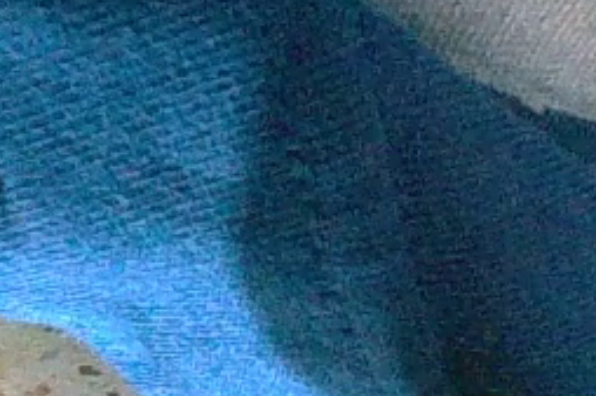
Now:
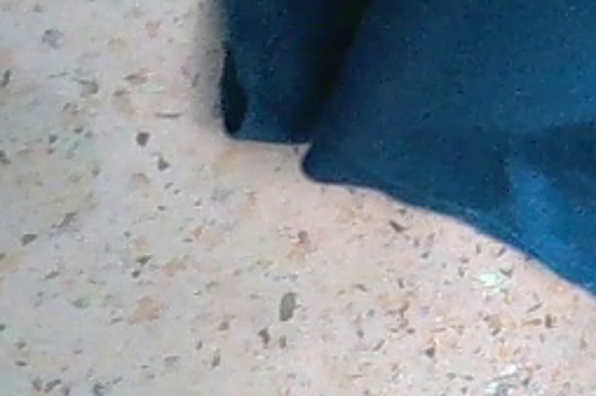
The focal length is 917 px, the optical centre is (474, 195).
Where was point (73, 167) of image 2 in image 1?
out of view
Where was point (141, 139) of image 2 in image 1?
out of view
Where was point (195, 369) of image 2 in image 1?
out of view
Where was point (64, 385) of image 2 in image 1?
out of view
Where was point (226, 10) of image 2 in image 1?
out of view
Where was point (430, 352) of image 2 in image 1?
out of view
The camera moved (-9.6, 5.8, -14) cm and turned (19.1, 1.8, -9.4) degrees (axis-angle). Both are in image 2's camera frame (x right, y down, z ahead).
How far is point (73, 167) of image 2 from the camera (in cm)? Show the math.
Same point in image 1: out of view, so can't triangulate
Depth by eye: about 13.5 cm
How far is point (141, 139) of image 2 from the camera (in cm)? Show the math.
Same point in image 1: out of view, so can't triangulate
Depth by eye: about 14.1 cm
